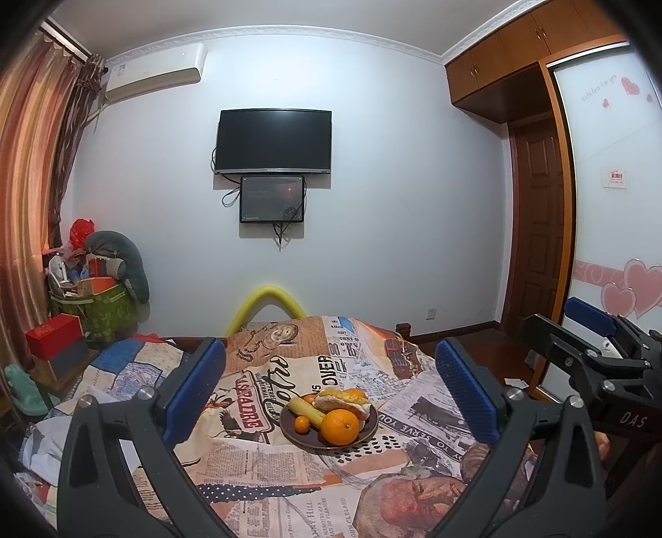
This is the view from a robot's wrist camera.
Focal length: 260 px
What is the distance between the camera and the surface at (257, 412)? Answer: 1.5 ft
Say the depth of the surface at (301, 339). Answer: 2.5 ft
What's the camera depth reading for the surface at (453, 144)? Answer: 5.7 ft
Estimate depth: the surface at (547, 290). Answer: 5.0 ft
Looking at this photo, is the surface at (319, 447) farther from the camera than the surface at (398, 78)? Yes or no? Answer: No
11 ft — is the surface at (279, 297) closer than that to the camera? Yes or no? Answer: Yes
